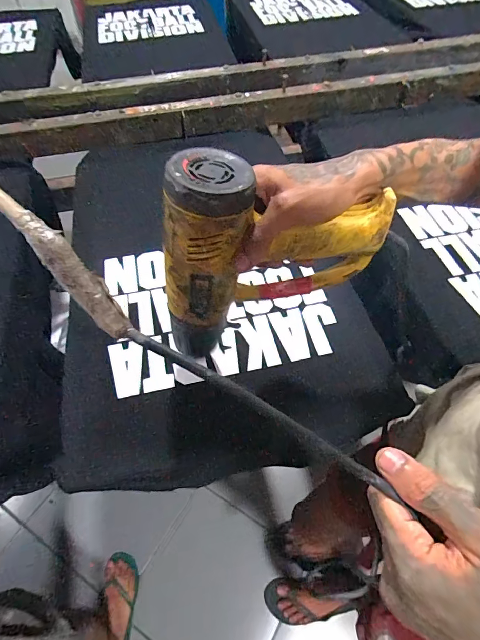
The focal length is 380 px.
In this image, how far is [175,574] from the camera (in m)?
1.113

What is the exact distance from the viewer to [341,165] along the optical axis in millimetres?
306

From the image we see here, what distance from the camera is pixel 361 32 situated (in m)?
1.136

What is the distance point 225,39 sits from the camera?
1.068 metres

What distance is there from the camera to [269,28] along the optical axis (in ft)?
3.591

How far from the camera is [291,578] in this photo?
40.26 inches

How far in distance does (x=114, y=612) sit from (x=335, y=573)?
1.958 feet

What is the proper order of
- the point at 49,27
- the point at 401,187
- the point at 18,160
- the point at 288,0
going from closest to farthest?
1. the point at 401,187
2. the point at 18,160
3. the point at 49,27
4. the point at 288,0

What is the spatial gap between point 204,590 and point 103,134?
1230mm

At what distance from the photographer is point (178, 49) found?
1101mm

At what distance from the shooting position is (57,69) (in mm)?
1103

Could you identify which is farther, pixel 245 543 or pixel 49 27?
pixel 245 543

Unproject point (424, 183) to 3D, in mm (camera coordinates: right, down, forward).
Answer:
(159, -117, 323)

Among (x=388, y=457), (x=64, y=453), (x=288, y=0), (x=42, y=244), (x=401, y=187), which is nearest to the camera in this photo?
(x=42, y=244)

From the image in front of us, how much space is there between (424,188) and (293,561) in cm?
107.7

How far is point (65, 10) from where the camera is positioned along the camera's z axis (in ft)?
5.123

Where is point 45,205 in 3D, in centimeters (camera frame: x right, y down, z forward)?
(-40.1, -23.6, 77.4)

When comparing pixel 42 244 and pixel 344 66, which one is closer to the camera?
pixel 42 244

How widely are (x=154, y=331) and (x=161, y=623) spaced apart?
961mm

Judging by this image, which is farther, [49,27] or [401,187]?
[49,27]

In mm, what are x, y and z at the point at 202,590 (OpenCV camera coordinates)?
(-110, 796, 1108)

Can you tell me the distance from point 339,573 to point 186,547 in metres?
0.462

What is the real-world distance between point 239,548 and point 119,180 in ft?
3.731
